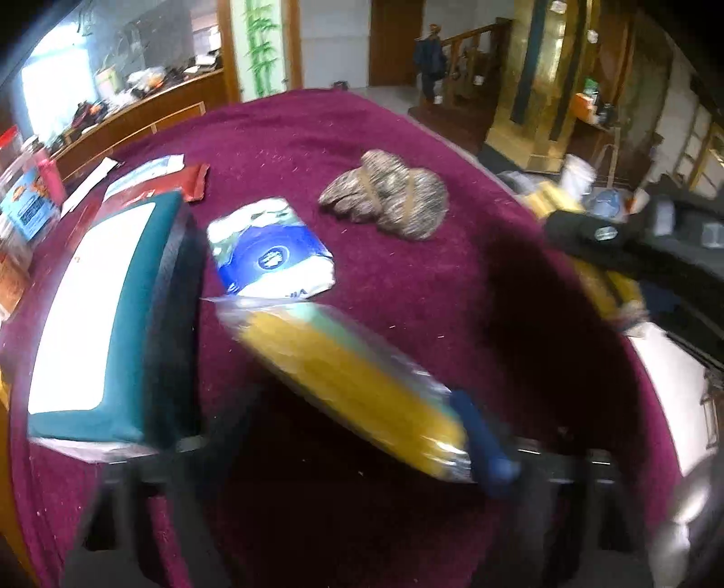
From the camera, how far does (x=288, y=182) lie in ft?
0.716

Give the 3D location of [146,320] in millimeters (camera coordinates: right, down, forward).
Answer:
(-80, 3, 84)

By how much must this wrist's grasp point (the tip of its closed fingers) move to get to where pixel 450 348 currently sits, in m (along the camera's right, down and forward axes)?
(0.046, -0.017, 0.000)

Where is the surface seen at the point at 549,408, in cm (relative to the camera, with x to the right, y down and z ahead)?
(9.6, 4.8, 11.0)

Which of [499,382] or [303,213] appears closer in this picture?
[499,382]

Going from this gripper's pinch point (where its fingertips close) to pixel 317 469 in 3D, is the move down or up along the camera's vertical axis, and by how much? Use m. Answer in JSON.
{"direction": "down", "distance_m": 0.029}

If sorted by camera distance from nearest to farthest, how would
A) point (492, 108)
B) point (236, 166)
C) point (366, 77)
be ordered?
point (236, 166) → point (492, 108) → point (366, 77)

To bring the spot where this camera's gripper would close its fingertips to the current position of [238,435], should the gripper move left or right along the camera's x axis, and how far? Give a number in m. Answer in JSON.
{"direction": "left", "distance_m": 0.036}

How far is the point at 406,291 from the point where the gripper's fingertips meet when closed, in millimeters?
57

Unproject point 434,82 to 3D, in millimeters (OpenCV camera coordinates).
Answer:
(817, -2460, 2135)

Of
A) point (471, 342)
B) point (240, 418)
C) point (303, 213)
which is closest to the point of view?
point (240, 418)

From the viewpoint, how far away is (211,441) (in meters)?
0.065

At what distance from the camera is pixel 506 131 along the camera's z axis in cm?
143.9

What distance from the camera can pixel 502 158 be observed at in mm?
1575

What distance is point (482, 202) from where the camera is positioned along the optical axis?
0.644ft

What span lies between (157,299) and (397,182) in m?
0.142

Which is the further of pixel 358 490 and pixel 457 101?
pixel 457 101

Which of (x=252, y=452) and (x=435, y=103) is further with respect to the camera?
(x=435, y=103)

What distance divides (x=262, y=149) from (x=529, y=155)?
1.857m

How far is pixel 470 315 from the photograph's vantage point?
141mm

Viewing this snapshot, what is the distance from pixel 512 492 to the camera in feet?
0.170

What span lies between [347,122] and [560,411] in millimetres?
382

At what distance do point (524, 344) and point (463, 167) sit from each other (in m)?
0.194

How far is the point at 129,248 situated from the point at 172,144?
1.255 ft

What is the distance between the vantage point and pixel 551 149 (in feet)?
4.478

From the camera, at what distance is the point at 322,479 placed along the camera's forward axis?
98 mm

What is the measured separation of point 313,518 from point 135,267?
12.7 cm
